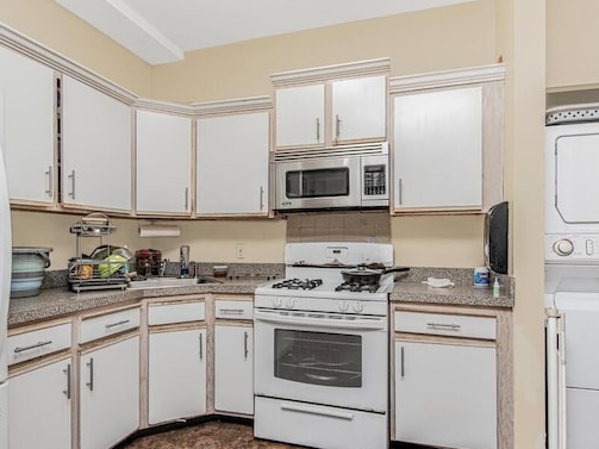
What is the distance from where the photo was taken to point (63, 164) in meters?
2.30

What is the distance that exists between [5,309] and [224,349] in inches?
57.1

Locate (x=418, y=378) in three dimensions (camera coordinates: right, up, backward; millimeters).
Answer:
(650, -844, -2275)

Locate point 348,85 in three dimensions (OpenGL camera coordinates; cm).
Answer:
(31, 89, -276)

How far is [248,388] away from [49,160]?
1752mm

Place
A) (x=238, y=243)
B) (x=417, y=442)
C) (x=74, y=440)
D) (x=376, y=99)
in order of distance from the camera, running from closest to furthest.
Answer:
(x=74, y=440), (x=417, y=442), (x=376, y=99), (x=238, y=243)

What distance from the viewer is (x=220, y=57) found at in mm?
3547

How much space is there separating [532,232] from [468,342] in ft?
2.12

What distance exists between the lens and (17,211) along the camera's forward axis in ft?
7.62

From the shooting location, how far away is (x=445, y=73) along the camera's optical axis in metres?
2.62

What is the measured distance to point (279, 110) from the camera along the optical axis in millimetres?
2899

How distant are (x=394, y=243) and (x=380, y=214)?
0.74ft

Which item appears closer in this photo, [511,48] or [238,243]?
[511,48]

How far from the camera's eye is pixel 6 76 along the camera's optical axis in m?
1.98

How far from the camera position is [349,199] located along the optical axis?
2.70 m

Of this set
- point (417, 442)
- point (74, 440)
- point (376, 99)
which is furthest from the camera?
point (376, 99)

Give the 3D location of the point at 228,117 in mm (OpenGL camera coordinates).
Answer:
(-522, 773, -3056)

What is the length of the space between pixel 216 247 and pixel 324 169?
1.21 metres

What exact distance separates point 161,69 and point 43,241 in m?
1.93

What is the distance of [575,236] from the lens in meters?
2.23

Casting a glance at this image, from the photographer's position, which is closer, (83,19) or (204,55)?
(83,19)

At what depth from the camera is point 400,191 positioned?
268 centimetres

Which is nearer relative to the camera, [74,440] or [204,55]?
[74,440]
